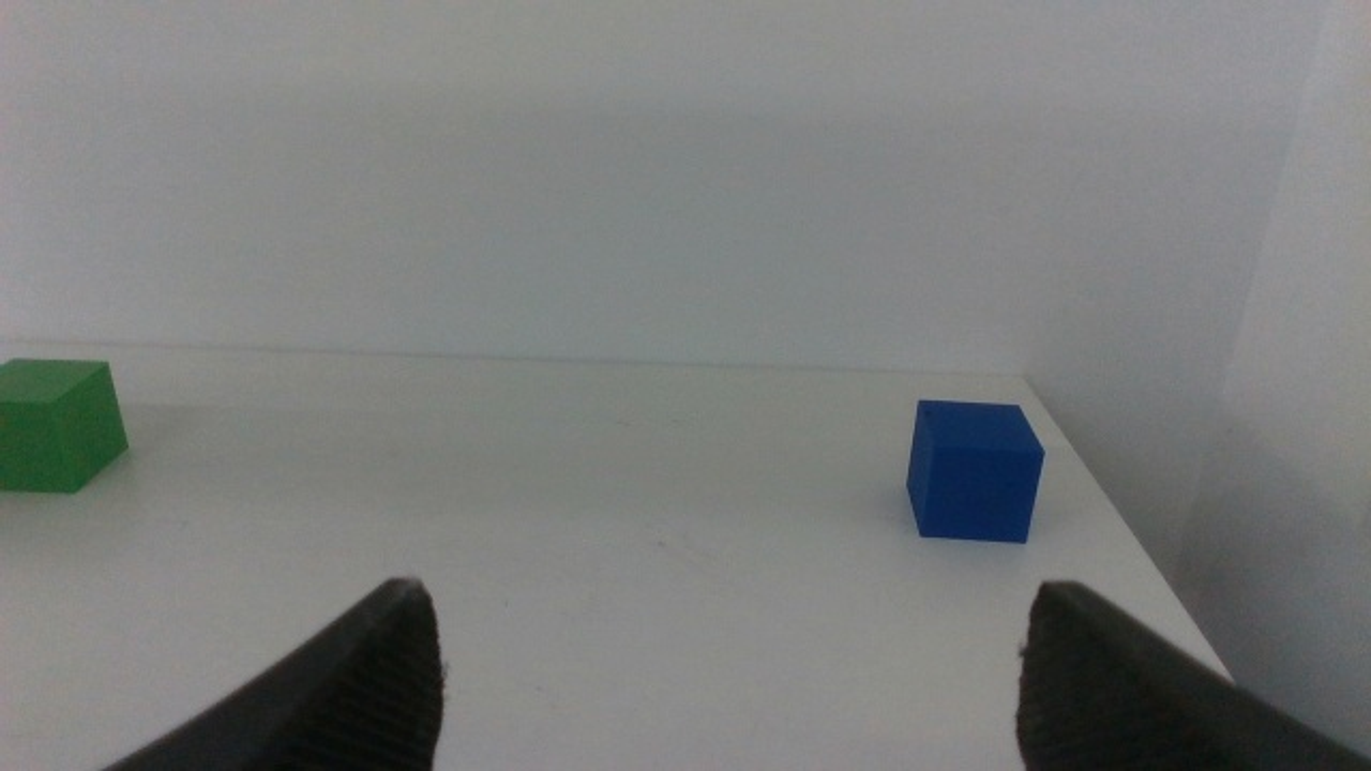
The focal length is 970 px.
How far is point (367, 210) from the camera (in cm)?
65.1
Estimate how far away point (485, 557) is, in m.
0.454
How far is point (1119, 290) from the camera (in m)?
0.669
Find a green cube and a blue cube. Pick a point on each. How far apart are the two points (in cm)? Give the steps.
Green cube: at (65, 440), depth ≈ 48.9 cm
Blue cube: at (977, 448), depth ≈ 46.2 cm
Offset across the image ≈ 45.1 cm
Depth offset = 48.9 - 46.2 = 2.7 cm
Straight-line distance = √(offset across the image² + depth offset²) = √(45.1² + 2.7²) = 45.2 cm
